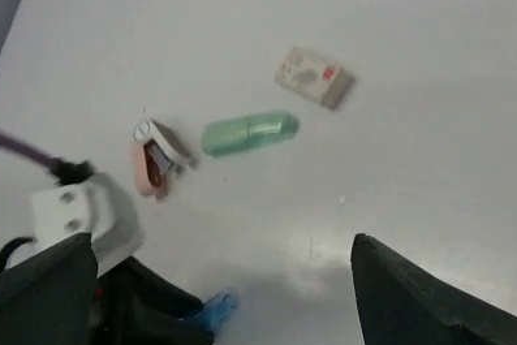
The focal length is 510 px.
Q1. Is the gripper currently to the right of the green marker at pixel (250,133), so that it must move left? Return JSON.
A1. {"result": false}

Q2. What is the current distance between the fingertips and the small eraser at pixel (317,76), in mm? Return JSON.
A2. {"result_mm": 252}

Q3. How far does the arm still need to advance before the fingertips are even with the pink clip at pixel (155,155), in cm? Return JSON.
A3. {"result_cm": 22.4}

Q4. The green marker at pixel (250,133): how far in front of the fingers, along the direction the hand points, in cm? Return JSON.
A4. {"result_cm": 20.7}

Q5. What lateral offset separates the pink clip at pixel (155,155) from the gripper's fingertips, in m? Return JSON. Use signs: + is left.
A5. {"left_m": 0.071}

